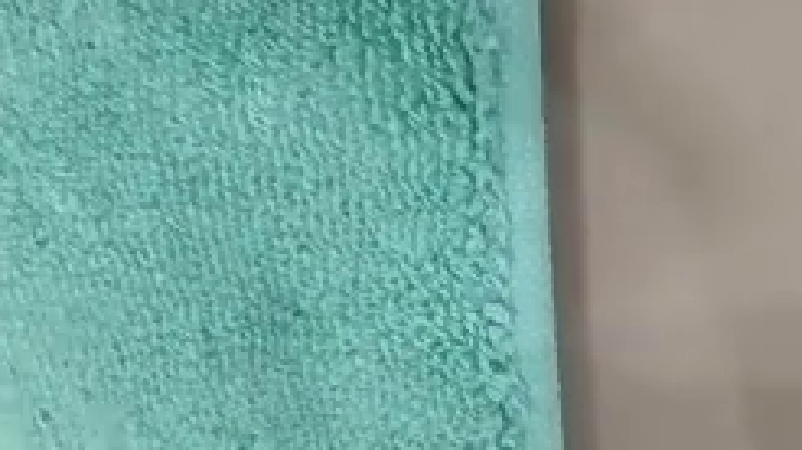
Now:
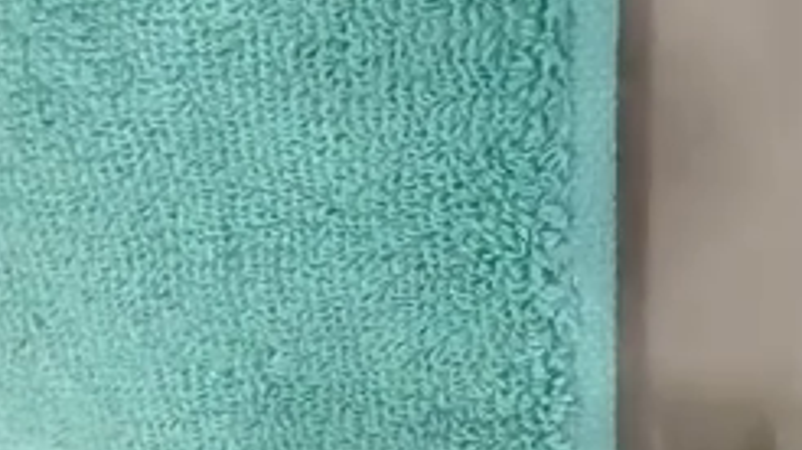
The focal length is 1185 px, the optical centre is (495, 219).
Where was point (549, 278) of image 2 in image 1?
[497, 368]
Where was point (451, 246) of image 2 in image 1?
[406, 341]
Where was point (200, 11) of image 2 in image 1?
[168, 145]
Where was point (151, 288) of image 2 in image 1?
[142, 385]
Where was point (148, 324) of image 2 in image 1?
[142, 416]
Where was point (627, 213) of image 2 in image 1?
[562, 309]
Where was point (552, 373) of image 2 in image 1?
out of view
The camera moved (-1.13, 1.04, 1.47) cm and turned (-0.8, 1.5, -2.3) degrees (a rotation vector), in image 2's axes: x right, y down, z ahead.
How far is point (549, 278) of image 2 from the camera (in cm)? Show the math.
Match in image 1: (497, 368)
Lens distortion: small
Corrected for the turn = (497, 368) rotated by (0.8, -1.5, 2.3) degrees = (460, 351)
Parallax in x = 460 − 549 = -89 px
Pixels from centre = 460 − 495 = -35 px
Depth = (focal length × move right − pixels from centre × move ahead) / parallax = (1185 × (-1.13) − (-35) × 1.47) / (-89) = (-1339.05 − (-51.45)) / (-89) = -1287.6 / (-89) = 14.5 cm
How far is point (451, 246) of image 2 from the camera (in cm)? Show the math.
Match in image 1: (406, 341)
Lens distortion: small
Corrected for the turn = (406, 341) rotated by (0.8, -1.5, 2.3) degrees = (370, 320)
Parallax in x = 370 − 451 = -81 px
Pixels from centre = 370 − 495 = -125 px
Depth = (focal length × move right − pixels from centre × move ahead) / parallax = (1185 × (-1.13) − (-125) × 1.47) / (-81) = (-1339.05 − (-183.75)) / (-81) = -1155.3 / (-81) = 14.3 cm
